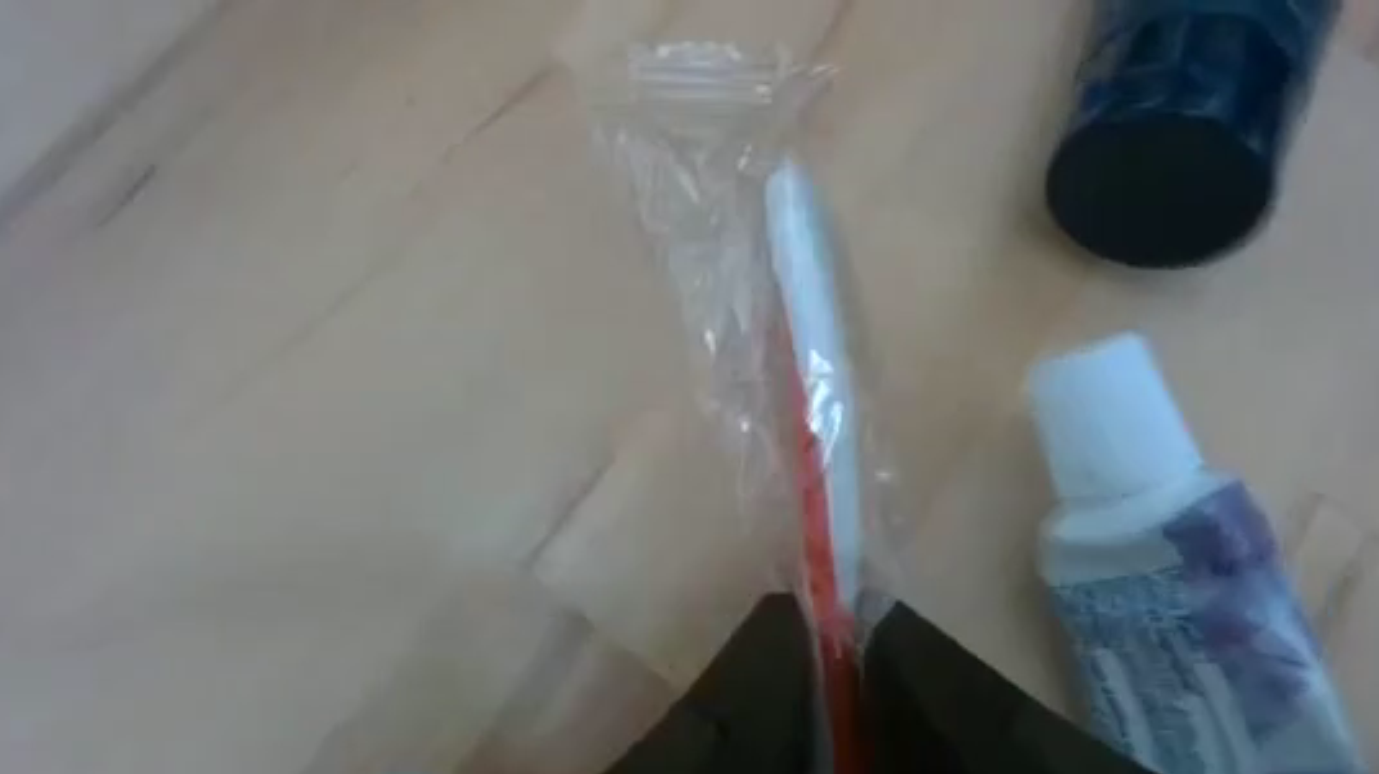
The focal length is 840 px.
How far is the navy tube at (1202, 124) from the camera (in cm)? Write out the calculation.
Physical size ≈ 2.7 cm
Endpoints: (1076, 86), (1286, 150)
Size in the image = √((1286 − 1076)² + (150 − 86)²) = 220 px
Distance = focal length × physical size / size in the image = 840 × 2.7 / 220 = 10.3 cm
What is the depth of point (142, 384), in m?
0.11
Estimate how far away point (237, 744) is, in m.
0.10
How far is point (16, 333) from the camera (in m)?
0.11
